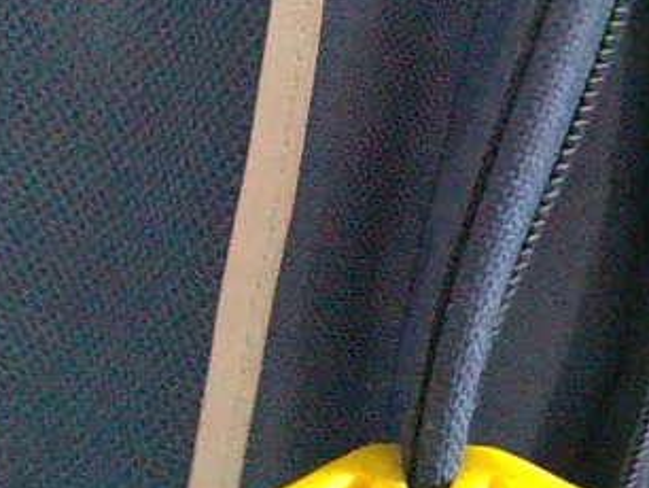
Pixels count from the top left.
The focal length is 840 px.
The picture puts the point at <32, 298> at a depth of 132 mm.
The scene depth at the point at <168, 450> is 133 mm.
The point at <187, 249> is at a depth of 129 mm.
The point at <384, 308> sits 122 mm from the camera.
